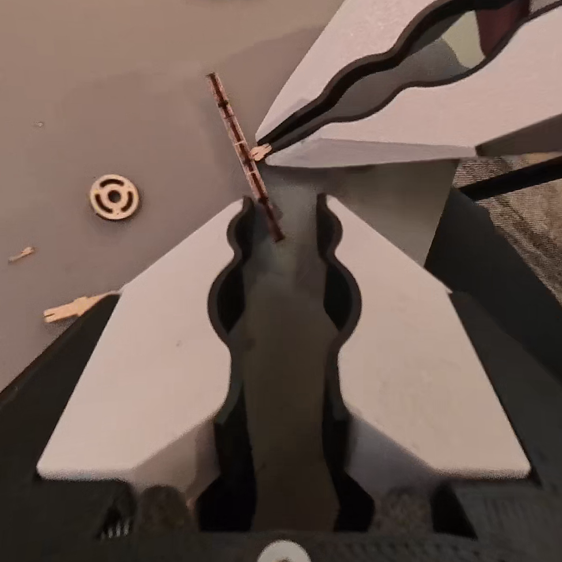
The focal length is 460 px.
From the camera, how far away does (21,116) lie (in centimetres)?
12.4

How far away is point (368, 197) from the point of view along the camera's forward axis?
0.593 ft

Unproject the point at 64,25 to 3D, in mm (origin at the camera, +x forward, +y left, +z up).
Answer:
(130, 63, 75)

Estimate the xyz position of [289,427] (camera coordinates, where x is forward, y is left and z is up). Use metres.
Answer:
(0.156, -0.003, -0.047)

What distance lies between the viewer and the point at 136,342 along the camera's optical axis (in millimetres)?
84

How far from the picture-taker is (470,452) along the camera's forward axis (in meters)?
0.066

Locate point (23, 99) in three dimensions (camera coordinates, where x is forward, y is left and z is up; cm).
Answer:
(12.4, 7.0, 5.0)

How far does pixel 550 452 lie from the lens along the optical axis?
0.066 metres

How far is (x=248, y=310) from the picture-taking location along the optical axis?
15.2cm

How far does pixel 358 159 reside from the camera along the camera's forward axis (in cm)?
13.9

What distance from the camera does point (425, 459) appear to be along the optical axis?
0.065 m

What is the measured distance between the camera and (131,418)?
71mm
